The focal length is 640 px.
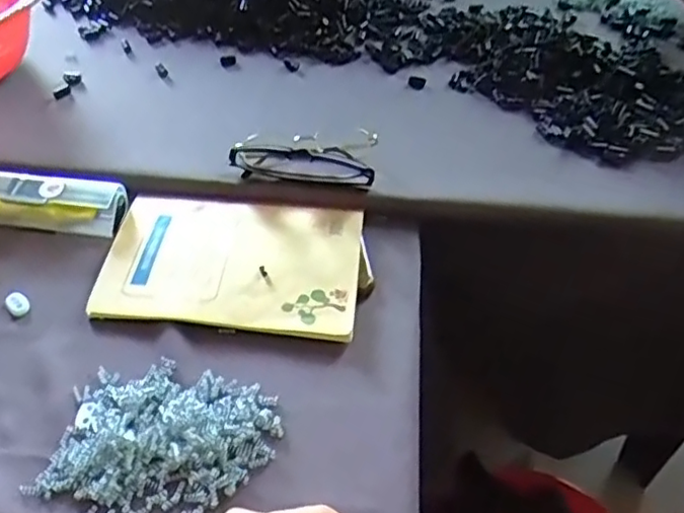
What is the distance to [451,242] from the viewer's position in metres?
0.615

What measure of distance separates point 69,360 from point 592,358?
0.511 m

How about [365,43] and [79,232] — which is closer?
[79,232]

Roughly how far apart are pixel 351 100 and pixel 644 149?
0.991 ft

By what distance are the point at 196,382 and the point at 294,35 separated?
0.475 metres

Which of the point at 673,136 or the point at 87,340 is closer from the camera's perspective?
the point at 87,340

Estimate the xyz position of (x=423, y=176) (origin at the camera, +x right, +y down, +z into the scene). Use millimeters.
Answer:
(87, -86, 702)

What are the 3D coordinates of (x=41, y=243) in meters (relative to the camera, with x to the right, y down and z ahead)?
(-0.267, -0.011, 0.556)

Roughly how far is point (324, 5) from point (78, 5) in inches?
13.09

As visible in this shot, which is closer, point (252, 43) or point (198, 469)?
point (198, 469)

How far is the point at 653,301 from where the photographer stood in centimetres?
61.7

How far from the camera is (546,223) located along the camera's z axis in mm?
574

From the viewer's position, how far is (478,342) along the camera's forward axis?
2.369 feet

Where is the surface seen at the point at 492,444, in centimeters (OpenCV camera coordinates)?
(22.1, 27.6, 96.5)

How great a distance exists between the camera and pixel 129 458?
40.7 centimetres

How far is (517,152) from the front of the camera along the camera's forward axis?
2.208ft

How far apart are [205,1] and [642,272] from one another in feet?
1.946

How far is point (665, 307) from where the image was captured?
620mm

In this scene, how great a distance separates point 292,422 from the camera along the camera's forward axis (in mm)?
438

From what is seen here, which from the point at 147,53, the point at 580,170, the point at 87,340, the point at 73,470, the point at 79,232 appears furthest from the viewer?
the point at 147,53

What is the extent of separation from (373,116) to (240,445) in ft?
1.397

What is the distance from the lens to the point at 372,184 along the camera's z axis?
58.7cm

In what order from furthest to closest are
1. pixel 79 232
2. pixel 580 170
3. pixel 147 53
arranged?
pixel 147 53
pixel 580 170
pixel 79 232
